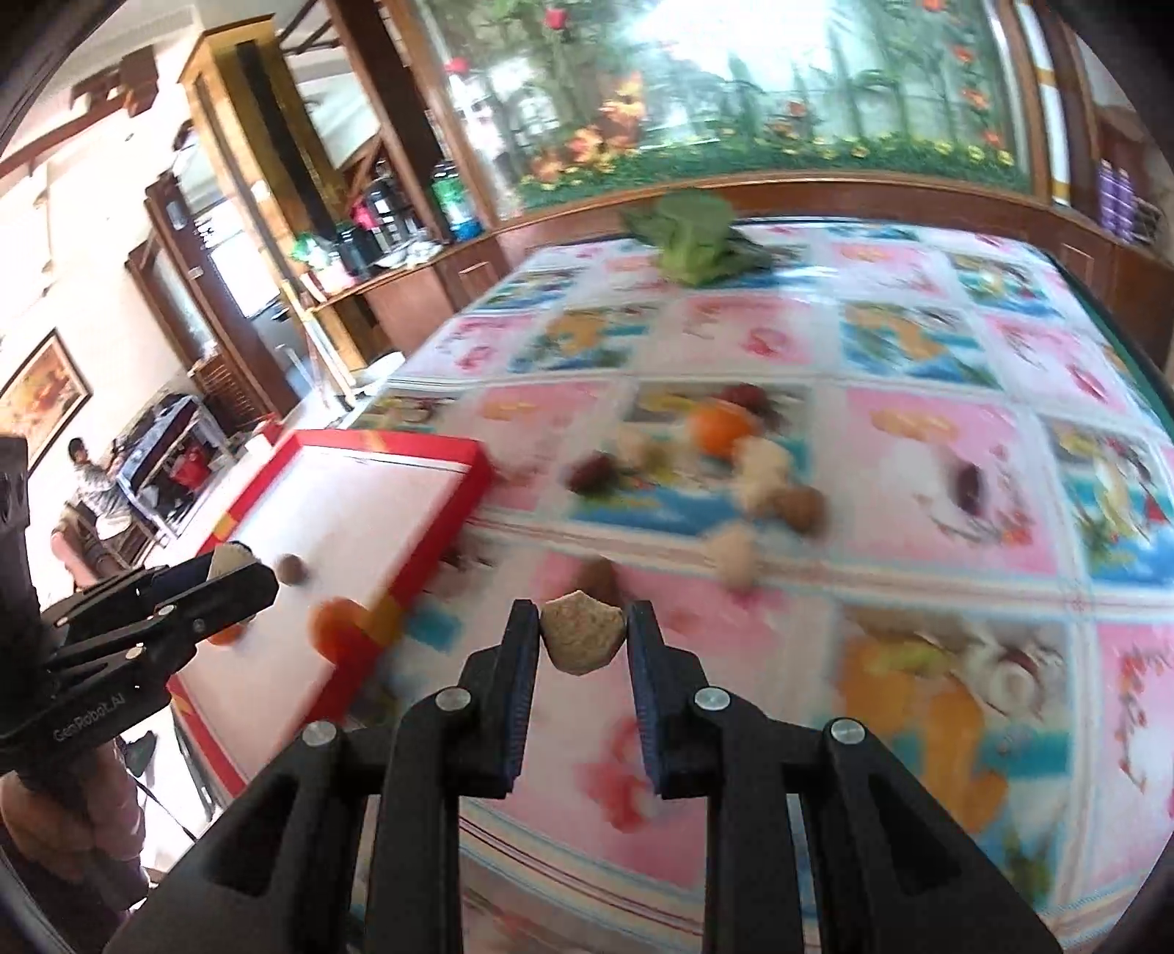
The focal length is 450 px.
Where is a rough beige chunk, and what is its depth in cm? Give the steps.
Location: (585, 630)
Edges: (570, 593), (598, 668)
Size in the image = √((598 - 570)² + (668 - 593)²) = 80 px
True size ≈ 2.2 cm
Depth = focal length · true size / size in the image = 450 · 2.2 / 80 = 12.4 cm
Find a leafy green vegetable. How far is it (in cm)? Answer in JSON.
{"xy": [690, 223], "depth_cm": 37.0}
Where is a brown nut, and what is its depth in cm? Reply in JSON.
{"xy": [800, 505], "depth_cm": 18.0}
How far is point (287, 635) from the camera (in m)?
0.236
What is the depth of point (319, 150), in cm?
140.9
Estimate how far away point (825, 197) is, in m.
0.867
